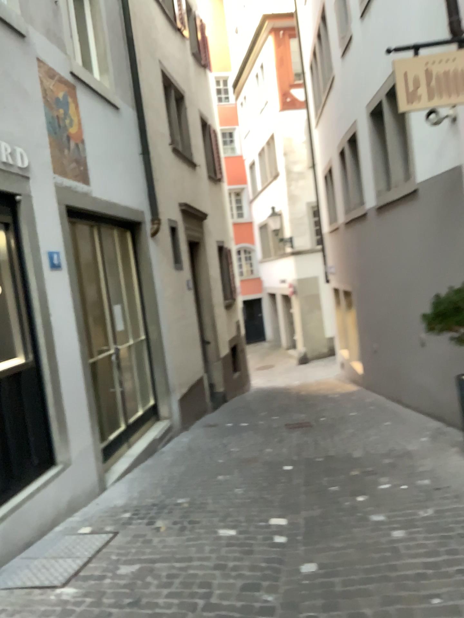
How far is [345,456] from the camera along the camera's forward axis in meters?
4.73

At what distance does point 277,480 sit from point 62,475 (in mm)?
1695

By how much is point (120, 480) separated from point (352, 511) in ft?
7.35

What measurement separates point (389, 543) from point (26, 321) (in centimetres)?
286

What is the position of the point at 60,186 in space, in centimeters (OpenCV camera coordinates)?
(-144, -99, 439)

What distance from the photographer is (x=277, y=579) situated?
263 cm

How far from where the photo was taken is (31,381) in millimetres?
3740

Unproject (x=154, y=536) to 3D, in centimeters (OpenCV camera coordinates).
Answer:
(-49, 150, 333)

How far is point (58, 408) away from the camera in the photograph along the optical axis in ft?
13.1

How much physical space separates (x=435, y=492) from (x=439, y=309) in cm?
146

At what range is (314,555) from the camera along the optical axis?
285 cm

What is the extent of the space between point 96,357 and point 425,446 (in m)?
3.09

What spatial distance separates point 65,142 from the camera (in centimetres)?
455

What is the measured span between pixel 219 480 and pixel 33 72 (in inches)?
142

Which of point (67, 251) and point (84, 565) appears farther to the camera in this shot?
point (67, 251)

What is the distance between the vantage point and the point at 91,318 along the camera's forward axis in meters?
4.77

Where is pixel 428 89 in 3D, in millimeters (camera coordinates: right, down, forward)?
(1490, -1613, 3926)

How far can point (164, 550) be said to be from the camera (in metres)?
3.10

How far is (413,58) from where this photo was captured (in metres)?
3.94
